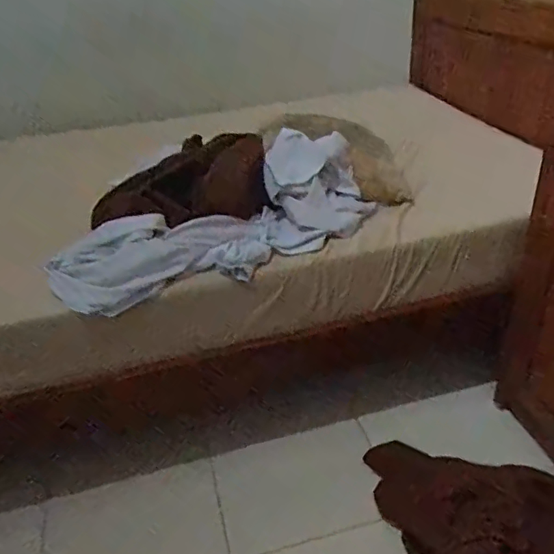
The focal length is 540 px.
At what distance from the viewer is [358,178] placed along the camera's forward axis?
1309 mm

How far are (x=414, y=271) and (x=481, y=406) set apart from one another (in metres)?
0.430

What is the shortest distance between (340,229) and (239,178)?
26.6cm

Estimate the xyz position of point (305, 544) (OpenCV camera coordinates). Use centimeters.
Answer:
(6.1, 57.8, 117.0)

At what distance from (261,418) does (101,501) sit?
1.282 feet

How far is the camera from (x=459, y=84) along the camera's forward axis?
1.700 metres

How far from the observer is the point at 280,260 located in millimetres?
1132

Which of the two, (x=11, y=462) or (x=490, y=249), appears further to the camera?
(x=490, y=249)

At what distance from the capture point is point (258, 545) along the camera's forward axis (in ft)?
3.826

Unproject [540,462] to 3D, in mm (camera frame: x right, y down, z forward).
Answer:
(664, 466, 1365)

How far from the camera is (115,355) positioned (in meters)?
1.090

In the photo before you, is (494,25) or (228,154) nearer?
(228,154)

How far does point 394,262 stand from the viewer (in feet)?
3.996

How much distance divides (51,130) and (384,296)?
77.7cm

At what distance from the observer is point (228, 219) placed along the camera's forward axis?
1.183 metres

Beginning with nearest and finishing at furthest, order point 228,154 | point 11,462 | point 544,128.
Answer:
1. point 11,462
2. point 228,154
3. point 544,128

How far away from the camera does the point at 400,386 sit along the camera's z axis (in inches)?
53.92

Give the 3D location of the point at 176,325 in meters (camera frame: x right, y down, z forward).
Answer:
(-0.207, 0.099, 1.112)

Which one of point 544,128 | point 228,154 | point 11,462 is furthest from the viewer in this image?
point 544,128

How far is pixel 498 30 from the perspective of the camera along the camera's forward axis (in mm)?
1524

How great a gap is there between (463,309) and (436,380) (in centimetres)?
20.0

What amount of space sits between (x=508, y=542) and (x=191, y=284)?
859 millimetres

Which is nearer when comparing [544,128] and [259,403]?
[259,403]
